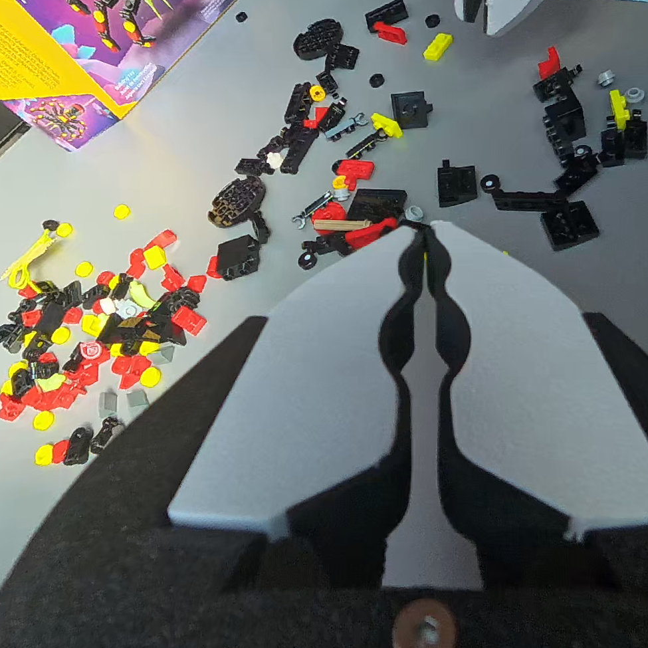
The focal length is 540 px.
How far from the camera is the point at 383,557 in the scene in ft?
0.551

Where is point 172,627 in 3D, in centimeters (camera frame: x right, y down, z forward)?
(-1.3, 2.8, 5.7)

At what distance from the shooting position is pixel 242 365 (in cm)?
8.9

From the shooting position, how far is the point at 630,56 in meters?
0.199

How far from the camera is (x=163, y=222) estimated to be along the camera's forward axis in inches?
11.96

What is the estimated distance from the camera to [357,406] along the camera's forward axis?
0.079 m

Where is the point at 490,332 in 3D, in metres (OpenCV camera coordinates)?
(0.029, 0.001, 0.087)

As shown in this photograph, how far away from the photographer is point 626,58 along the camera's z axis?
0.655 feet

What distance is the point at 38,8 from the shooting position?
0.330m

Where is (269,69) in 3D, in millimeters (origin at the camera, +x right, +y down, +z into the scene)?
(-30, -157, 327)

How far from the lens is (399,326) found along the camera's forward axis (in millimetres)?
97

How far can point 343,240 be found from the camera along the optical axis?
22.6 cm
